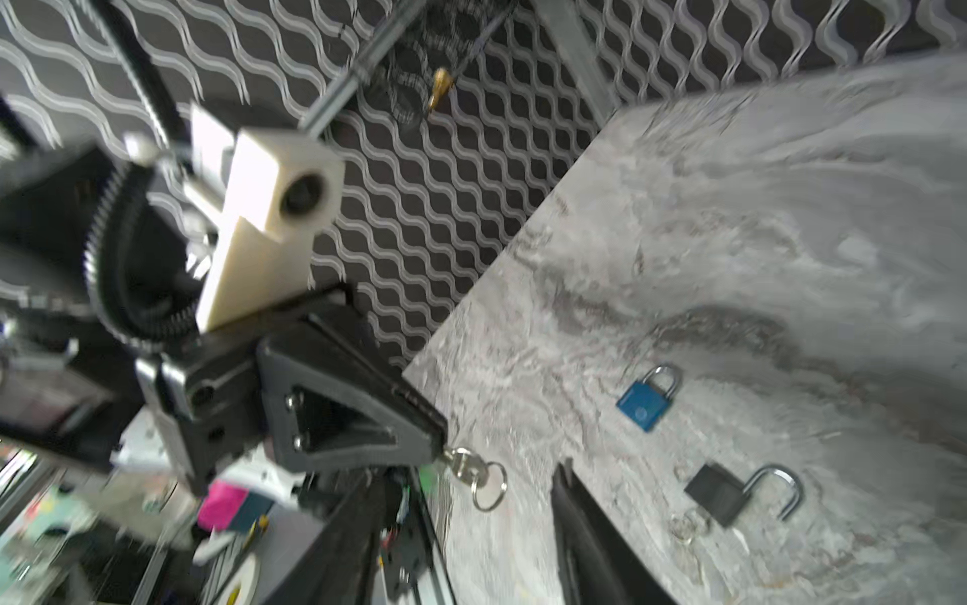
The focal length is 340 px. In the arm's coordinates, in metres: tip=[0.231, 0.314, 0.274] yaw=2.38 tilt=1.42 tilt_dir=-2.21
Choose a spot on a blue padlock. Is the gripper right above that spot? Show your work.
Blue padlock: at (642, 404)
Where the gripper would land: below the image
Offset right in the image ≈ 0.018 m
Offset up in the image ≈ 0.149 m
Image right, in the arm's axes = (cos(yaw), sin(yaw)) = (cos(2.38), sin(2.38)) = (-0.724, 0.690)
Image up, in the arm's axes = (-sin(yaw), cos(yaw)) = (-0.690, -0.724)
Move = offset right * image right + offset up * image up = 0.018 * (-0.724, 0.690) + 0.149 * (-0.690, -0.724) = (-0.116, -0.095) m
New position = tip + move = (0.231, 0.314) + (-0.116, -0.095) = (0.115, 0.219) m
Distance to move = sqrt((-0.116)^2 + (-0.095)^2) = 0.150 m
Lined up (within 0.02 m)? 0.150 >= 0.02, so no
